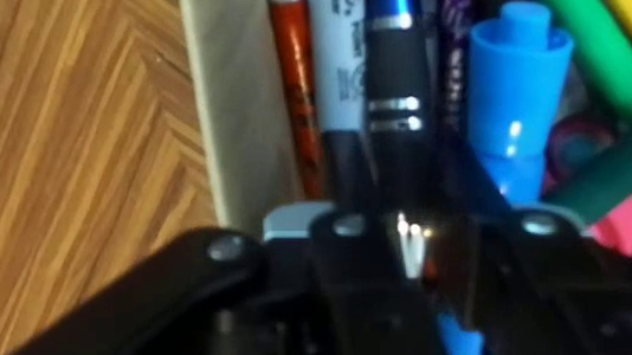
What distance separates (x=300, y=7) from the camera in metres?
0.174

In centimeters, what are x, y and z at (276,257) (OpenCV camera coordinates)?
(-0.6, 1.2, 13.0)

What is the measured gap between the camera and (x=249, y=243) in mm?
125

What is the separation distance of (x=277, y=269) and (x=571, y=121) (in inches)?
3.39

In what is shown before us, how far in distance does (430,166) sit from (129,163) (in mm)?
118

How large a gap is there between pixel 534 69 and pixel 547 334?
0.200 ft

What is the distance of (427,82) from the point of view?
6.75 inches

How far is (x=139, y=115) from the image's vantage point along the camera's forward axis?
251 millimetres

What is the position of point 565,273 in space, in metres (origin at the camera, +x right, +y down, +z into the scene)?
(0.033, 0.013, 0.121)

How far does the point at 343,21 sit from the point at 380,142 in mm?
25

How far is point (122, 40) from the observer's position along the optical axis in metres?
0.240

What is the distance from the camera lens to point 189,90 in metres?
0.248

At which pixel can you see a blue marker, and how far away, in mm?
(514, 83), 161 mm

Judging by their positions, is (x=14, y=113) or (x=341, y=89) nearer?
(x=341, y=89)

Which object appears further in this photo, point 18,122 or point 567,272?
point 18,122

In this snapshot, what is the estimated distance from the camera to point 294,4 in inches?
6.82

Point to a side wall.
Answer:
[223, 24]

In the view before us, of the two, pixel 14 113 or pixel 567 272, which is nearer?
pixel 567 272

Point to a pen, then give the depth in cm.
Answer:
[398,71], 16.9 cm

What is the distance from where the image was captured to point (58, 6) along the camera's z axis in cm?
23.4
